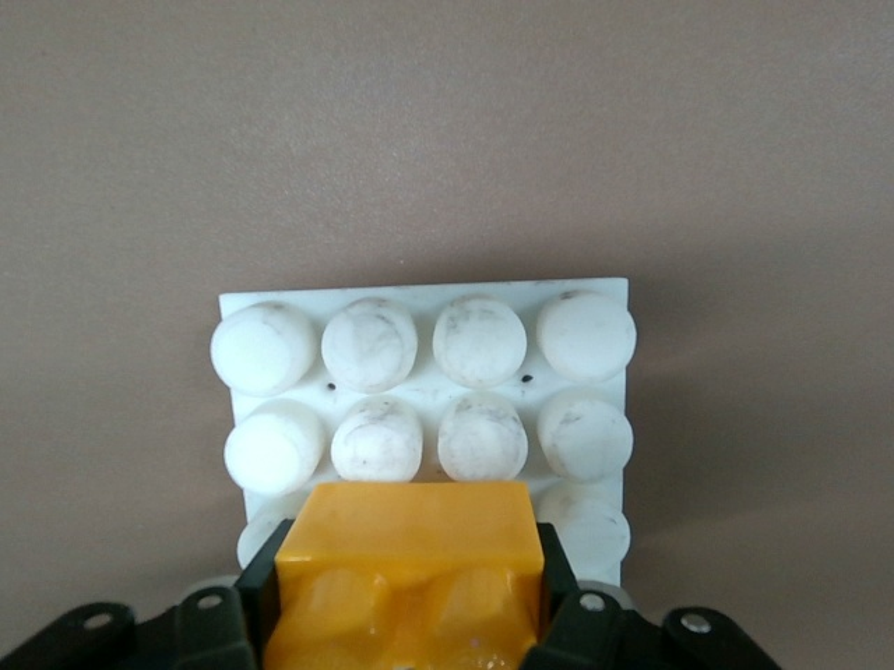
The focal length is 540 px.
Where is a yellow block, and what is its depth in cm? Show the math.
Location: (405, 575)
Edges: (278, 575), (541, 575)
Apparent span = 541 − 278 = 263 px
True span ≈ 6.1 cm
Distance = focal length × true span ÷ apparent span = 540 × 6.1 ÷ 263 = 12.5 cm
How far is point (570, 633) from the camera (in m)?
0.100
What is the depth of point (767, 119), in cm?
16.8
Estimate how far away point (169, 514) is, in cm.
19.1
